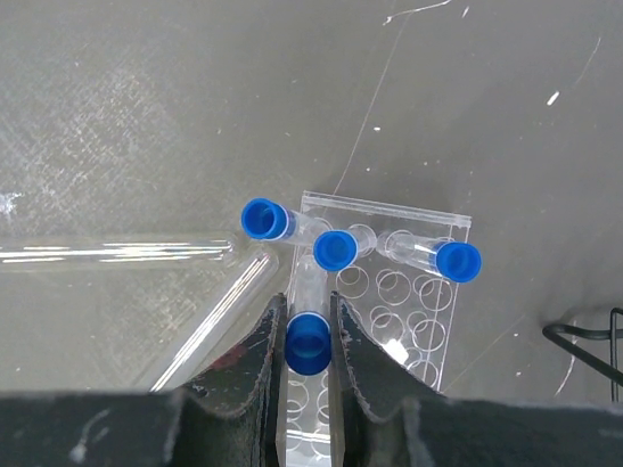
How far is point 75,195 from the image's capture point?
9.18 inches

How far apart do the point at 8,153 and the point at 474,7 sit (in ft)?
0.814

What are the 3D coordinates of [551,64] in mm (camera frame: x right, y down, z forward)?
(121, -85, 221)

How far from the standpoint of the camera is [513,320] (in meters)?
0.230

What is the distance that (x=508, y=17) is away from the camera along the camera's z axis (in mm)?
221

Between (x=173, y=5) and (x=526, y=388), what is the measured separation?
0.884 ft

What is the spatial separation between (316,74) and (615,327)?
0.664ft

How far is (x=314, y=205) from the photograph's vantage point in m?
0.230

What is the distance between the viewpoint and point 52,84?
0.230 metres

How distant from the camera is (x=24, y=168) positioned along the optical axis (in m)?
0.233

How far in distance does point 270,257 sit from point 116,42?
13.3cm

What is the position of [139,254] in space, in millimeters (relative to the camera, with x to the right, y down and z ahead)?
(-89, 11, 234)

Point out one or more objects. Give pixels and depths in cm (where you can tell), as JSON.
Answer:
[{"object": "clear rack", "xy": [398, 321]}, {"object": "vial", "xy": [308, 344], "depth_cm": 11.4}]

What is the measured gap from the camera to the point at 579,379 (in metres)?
0.230

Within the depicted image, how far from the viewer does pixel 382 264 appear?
0.741 ft
